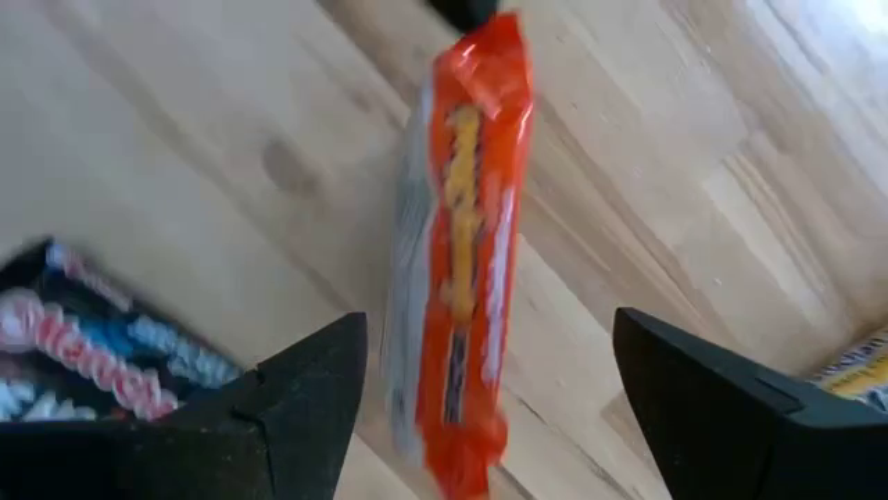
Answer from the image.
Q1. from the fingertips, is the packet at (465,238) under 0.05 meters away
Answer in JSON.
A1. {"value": true}

